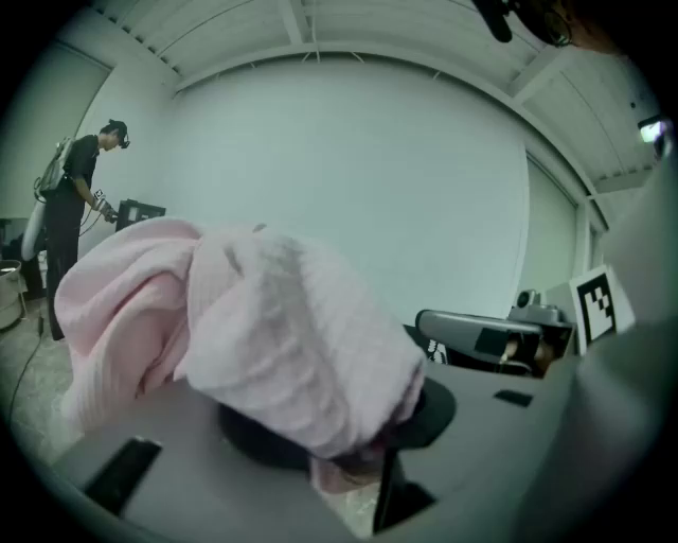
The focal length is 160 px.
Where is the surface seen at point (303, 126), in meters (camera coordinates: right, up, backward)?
(-0.249, 1.018, -0.874)

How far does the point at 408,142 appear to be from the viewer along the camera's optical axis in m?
0.760

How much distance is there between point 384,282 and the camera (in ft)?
2.548

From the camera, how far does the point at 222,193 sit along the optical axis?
92.0 centimetres

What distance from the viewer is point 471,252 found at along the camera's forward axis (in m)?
0.669

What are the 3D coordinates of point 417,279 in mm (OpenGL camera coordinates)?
(392, -36, -747)

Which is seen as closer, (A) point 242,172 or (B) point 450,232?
(B) point 450,232

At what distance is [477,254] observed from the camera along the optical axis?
0.659 m

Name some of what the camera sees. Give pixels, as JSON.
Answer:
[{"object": "fabric", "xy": [264, 328]}]

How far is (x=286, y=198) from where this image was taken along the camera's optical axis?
0.874 meters

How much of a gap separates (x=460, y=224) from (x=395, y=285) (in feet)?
1.548

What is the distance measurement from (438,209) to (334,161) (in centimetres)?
64.6

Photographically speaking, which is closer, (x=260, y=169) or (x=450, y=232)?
(x=450, y=232)

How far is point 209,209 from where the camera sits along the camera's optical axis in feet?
3.052

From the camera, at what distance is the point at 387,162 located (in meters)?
0.787

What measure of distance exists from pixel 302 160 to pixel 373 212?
562 millimetres

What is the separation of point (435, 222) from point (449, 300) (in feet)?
1.330
